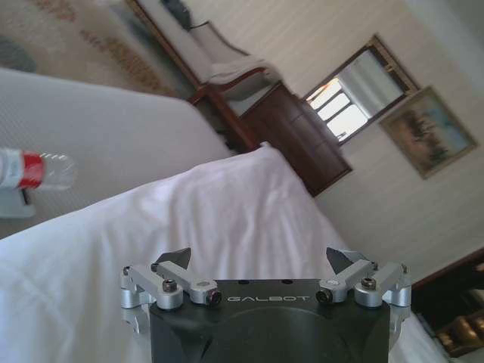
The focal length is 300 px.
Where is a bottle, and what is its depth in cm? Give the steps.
Position in the image: (24, 169)
Edges: (37, 187), (38, 153)
Size in the image = sqrt((38 - 37)**2 + (187 - 153)**2) = 34 px
Actual size ~ 5.7 cm
Distance from the camera = focal length * actual size / size in the image = 300 * 5.7 / 34 = 50.3 cm
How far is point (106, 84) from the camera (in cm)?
193.8
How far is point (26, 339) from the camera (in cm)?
22.6
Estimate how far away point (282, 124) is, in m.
3.090
